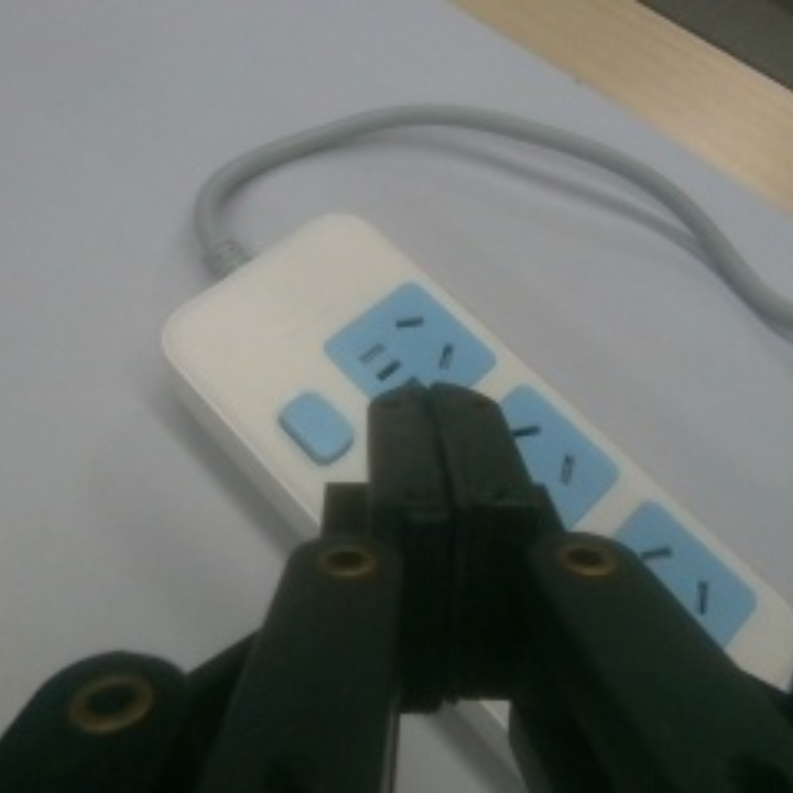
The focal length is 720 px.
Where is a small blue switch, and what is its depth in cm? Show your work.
Position in the image: (318, 427)
Opposite edges: (292, 401), (341, 450)
Size in pixels = √((341 − 292)² + (450 − 401)²) = 69 px
Physical size ≈ 1.7 cm
Depth = focal length × physical size / size in pixels = 720 × 1.7 / 69 = 17.7 cm
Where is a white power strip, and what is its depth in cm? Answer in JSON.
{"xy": [325, 322], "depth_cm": 19.0}
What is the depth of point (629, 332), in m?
0.233
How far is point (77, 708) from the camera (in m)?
0.057
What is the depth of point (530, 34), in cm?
32.7
